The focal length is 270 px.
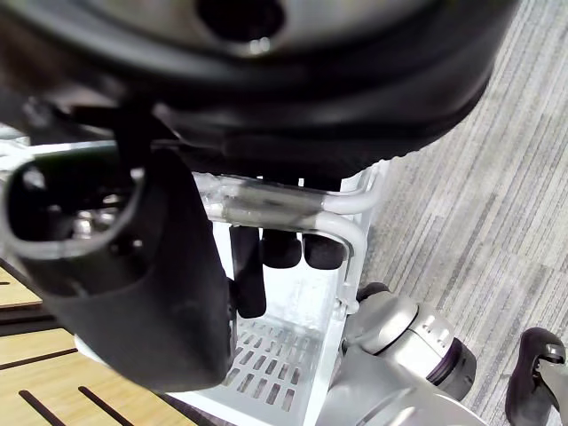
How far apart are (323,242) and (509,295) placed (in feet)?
2.135

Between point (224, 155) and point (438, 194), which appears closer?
point (224, 155)

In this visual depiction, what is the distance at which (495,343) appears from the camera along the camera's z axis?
551 mm

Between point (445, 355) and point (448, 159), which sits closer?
point (445, 355)

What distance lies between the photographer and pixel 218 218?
0.291 ft

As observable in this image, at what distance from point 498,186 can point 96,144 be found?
0.728 m

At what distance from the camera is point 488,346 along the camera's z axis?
553 millimetres

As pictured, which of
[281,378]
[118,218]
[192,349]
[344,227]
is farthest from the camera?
[281,378]

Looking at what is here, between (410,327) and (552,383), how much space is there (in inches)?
15.80

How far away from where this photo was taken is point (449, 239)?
595 millimetres

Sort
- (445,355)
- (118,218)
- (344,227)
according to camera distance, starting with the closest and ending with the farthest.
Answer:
(118,218) → (344,227) → (445,355)

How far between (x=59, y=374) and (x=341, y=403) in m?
0.662

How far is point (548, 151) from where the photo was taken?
563 millimetres

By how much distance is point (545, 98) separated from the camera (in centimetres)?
57.6

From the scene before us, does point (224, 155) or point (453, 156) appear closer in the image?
point (224, 155)

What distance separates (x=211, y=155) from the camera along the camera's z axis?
64mm

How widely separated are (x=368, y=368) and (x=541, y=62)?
2.558 feet

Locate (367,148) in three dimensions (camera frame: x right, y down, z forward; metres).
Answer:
(0.019, -0.016, 0.063)

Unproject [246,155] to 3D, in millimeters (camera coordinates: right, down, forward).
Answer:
(-10, -14, 63)

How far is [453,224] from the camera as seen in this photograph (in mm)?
597

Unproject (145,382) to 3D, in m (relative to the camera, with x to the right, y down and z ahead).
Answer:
(-0.042, 0.049, 0.079)

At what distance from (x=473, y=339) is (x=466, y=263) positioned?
0.159m

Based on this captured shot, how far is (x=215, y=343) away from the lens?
0.080 meters
